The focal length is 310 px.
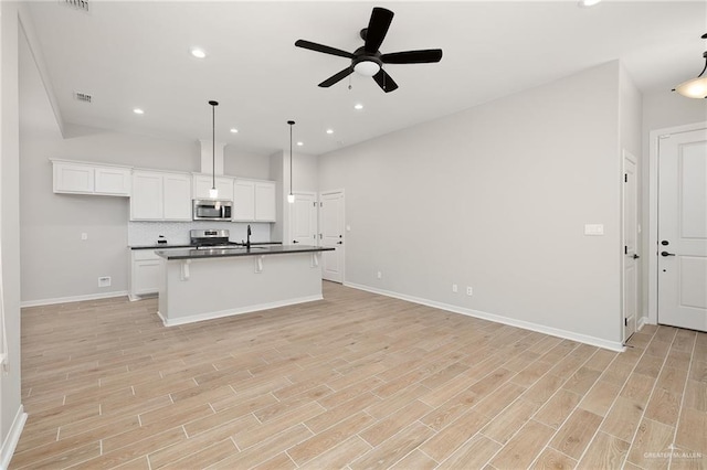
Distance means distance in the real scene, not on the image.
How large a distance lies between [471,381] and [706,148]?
13.4ft

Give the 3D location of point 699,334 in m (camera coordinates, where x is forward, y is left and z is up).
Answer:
(3.69, -4.16, -1.20)

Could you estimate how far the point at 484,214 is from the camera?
4434 millimetres

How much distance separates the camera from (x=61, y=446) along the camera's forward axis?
1.83 meters

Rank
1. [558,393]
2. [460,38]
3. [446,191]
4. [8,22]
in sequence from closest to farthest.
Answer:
[8,22] < [558,393] < [460,38] < [446,191]

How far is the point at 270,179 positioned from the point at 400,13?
566 centimetres

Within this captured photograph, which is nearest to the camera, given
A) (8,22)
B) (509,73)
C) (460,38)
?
(8,22)

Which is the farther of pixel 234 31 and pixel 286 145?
pixel 286 145

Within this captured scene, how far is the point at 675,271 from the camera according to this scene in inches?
155

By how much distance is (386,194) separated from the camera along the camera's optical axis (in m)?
5.95

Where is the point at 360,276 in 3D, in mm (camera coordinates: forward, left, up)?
(6582, -154, -887)

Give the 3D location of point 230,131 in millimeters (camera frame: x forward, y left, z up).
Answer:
(5820, 2332, 1956)

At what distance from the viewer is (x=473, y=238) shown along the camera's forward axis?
4562mm

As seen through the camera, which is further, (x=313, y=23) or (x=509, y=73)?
(x=509, y=73)

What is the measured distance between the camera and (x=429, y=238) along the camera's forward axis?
518cm

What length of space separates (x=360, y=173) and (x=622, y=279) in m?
4.59

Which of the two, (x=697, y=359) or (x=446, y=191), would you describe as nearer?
(x=697, y=359)

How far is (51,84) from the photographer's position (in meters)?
3.80

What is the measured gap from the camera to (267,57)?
3.27 m

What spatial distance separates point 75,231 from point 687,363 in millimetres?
8580

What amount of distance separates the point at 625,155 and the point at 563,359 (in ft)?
7.87

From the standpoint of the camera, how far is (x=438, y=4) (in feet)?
8.14

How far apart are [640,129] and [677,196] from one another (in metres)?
0.98
